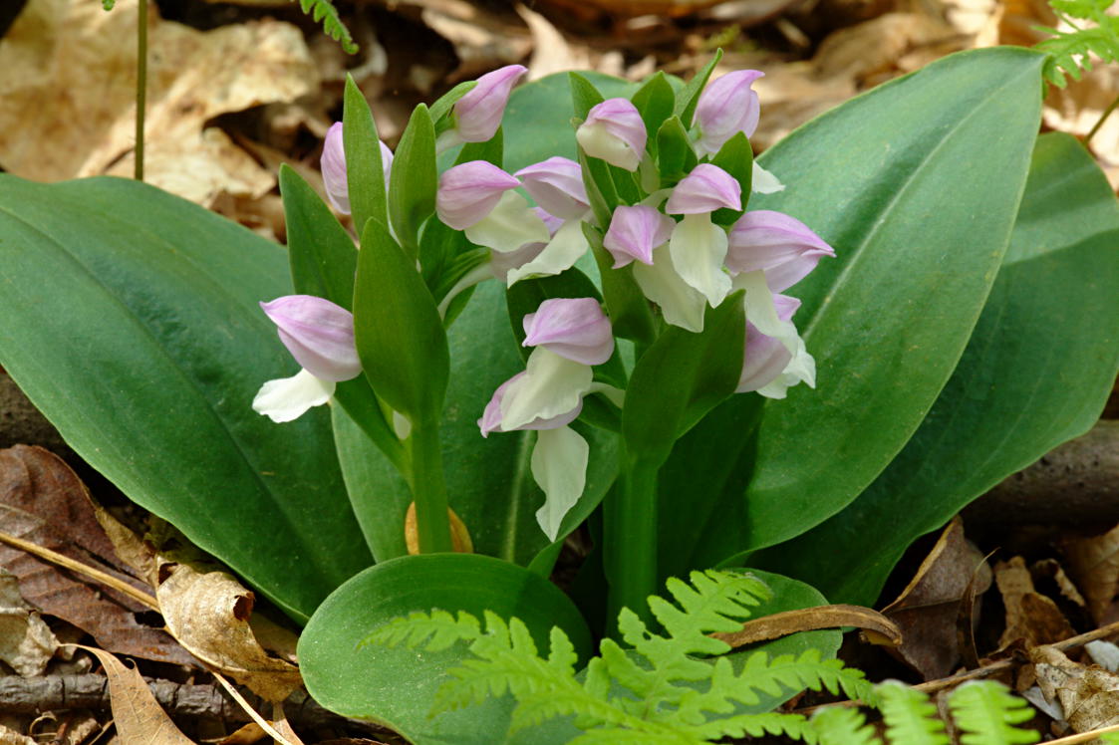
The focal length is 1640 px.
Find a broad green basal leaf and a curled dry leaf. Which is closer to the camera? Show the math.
Broad green basal leaf: at (889, 270), depth ≈ 31.2 cm
Curled dry leaf: at (813, 624), depth ≈ 27.7 cm
Compare the depths: 27.7 < 31.2
Closer: curled dry leaf
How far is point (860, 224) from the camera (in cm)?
32.1
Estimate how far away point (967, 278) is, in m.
0.303
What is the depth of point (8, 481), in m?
0.337
